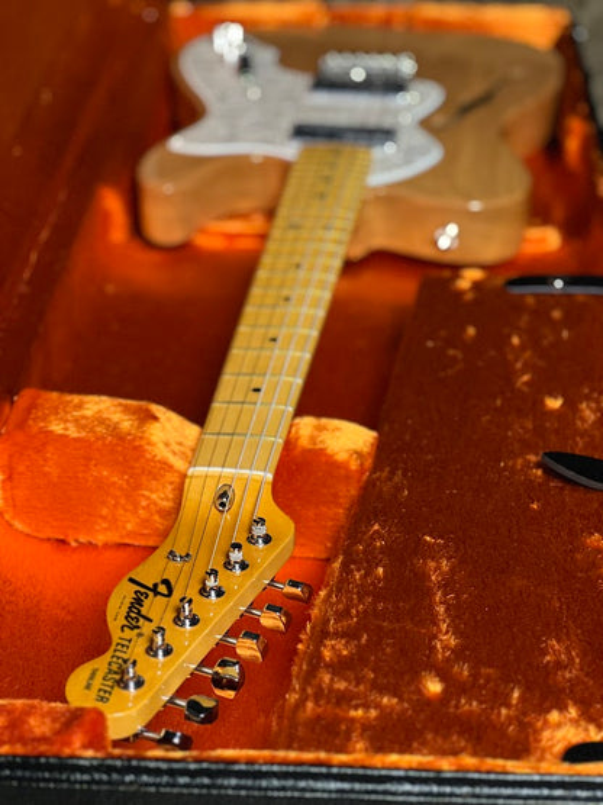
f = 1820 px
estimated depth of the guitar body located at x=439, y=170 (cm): 148.8
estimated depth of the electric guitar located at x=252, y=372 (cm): 127.0
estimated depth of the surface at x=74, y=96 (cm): 153.7
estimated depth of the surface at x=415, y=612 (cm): 109.3
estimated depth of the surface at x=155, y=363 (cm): 139.8
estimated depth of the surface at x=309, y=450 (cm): 122.2
